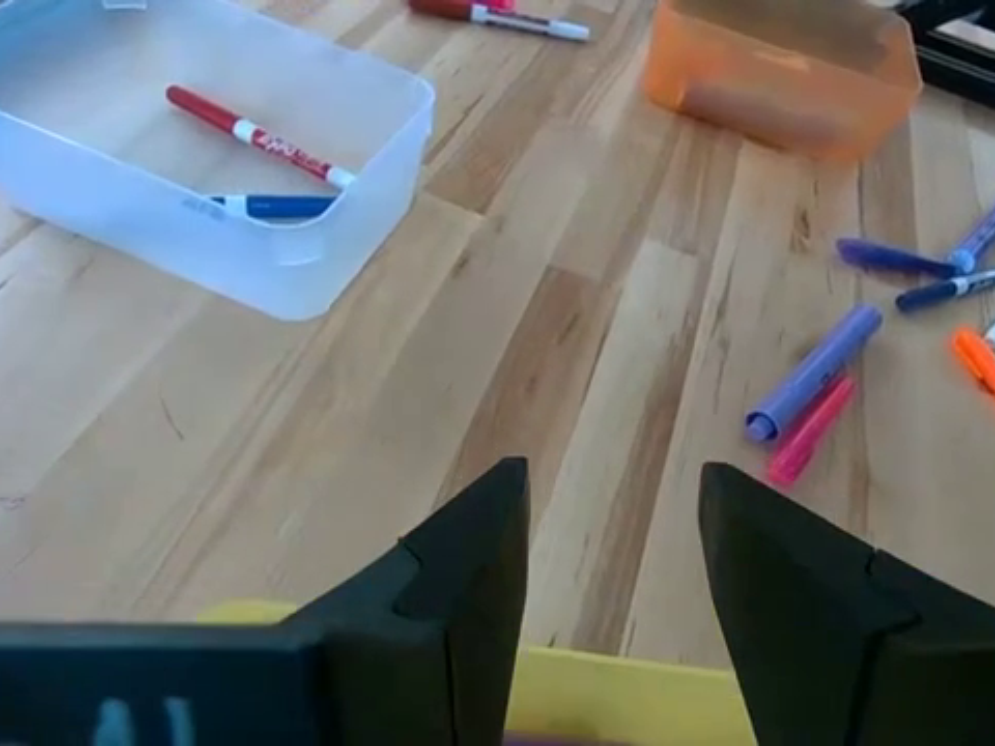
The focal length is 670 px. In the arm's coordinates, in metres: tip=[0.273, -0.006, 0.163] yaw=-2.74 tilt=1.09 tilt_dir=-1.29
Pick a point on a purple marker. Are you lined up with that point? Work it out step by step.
Purple marker: at (772, 417)
Where the gripper would land if lowered vertically: (488, 743)
Error right in the image ≈ 0.119 m
Error up in the image ≈ 0.140 m
Image right, in the arm's axes = (cos(yaw), sin(yaw)) = (cos(-2.74), sin(-2.74)) = (-0.920, -0.391)
Image up, in the arm's axes = (-sin(yaw), cos(yaw)) = (0.391, -0.920)
Move = error right · image right + error up · image up = 0.119 · (-0.920, -0.391) + 0.140 · (0.391, -0.920) = (-0.055, -0.175) m
New position = tip + move = (0.273, -0.006) + (-0.055, -0.175) = (0.218, -0.181) m
Distance to move = √((-0.055)² + (-0.175)²) = 0.183 m
Lined up (within 0.02 m)? 0.183 ≥ 0.02, so no
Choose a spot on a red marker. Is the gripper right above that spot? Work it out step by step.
Red marker: at (181, 96)
Where the gripper would land if lowered vertically: (488, 743)
Error right in the image ≈ -0.201 m
Error up in the image ≈ 0.302 m
Image right, in the arm's axes = (cos(yaw), sin(yaw)) = (cos(-2.74), sin(-2.74)) = (-0.920, -0.391)
Image up, in the arm's axes = (-sin(yaw), cos(yaw)) = (0.391, -0.920)
Move = error right · image right + error up · image up = -0.201 · (-0.920, -0.391) + 0.302 · (0.391, -0.920) = (0.303, -0.199) m
New position = tip + move = (0.273, -0.006) + (0.303, -0.199) = (0.576, -0.205) m
Distance to move = √(0.303² + (-0.199)²) = 0.363 m
Lined up (within 0.02 m)? 0.363 ≥ 0.02, so no
